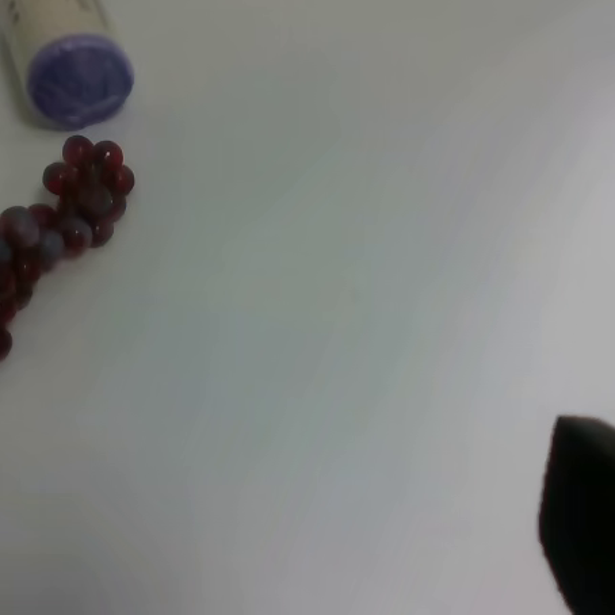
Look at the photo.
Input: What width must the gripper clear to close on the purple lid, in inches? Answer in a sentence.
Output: It measures about 2.5 inches.
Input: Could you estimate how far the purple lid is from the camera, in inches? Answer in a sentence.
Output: It's roughly 19.7 inches from the lens.
